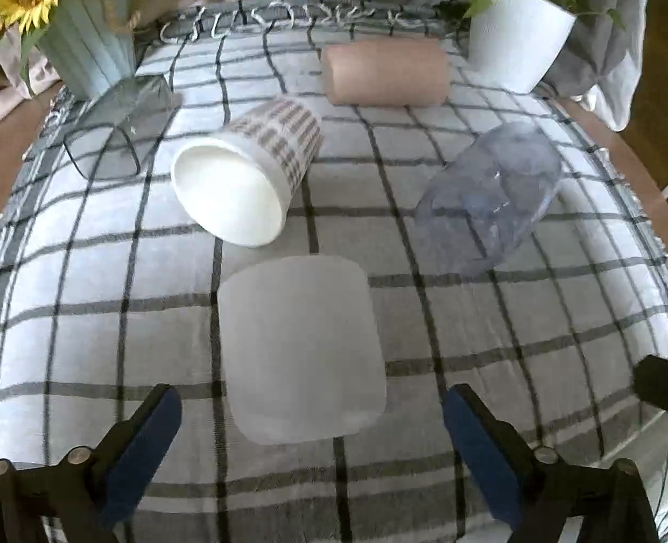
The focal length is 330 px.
Q: Could you estimate how far the surface at (x=55, y=125) is from the camera? Use a full sentence.
A: Looking through the camera, the surface at (x=55, y=125) is about 27.3 cm away.
Q: Looking at this photo, would you say the surface at (x=463, y=401) is nearer to the camera than the surface at (x=533, y=399)?
A: Yep.
Q: Looking at this photo, what's the depth of the surface at (x=227, y=169)? Use a full sentence.
A: From the look of it, the surface at (x=227, y=169) is 15.8 cm from the camera.
Q: Which object, the surface at (x=153, y=145) or the surface at (x=547, y=355), has more distance to the camera? Use a full sentence.
A: Seen from the camera, of the surface at (x=153, y=145) and the surface at (x=547, y=355) the further one is the surface at (x=153, y=145).
Q: Need depth of the surface at (x=239, y=55) from the camera. Use a full sentence.
A: Relative to the camera, the surface at (x=239, y=55) sits at a depth of 34.2 cm.
Q: Please give distance of the surface at (x=227, y=169) from the surface at (x=55, y=125). Use a full sentence.
A: The estimated distance from the surface at (x=55, y=125) to the surface at (x=227, y=169) is 34.0 cm.
